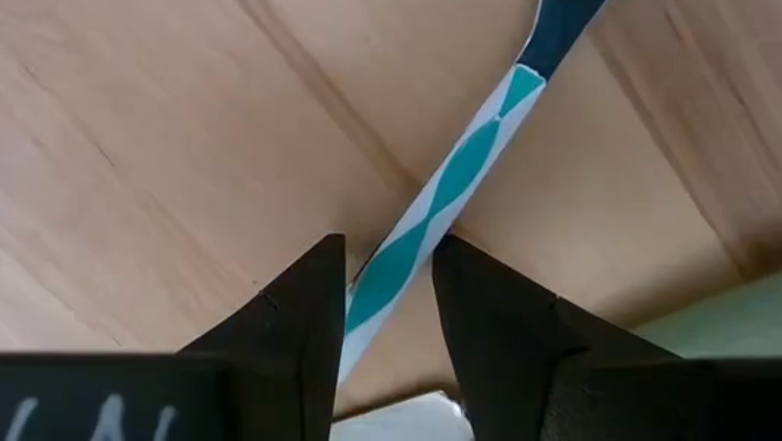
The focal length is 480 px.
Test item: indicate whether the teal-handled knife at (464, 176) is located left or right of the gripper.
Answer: Right
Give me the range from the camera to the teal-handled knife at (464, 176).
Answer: About 8.9 cm
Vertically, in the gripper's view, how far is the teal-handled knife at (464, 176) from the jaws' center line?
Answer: Up by 2.6 cm
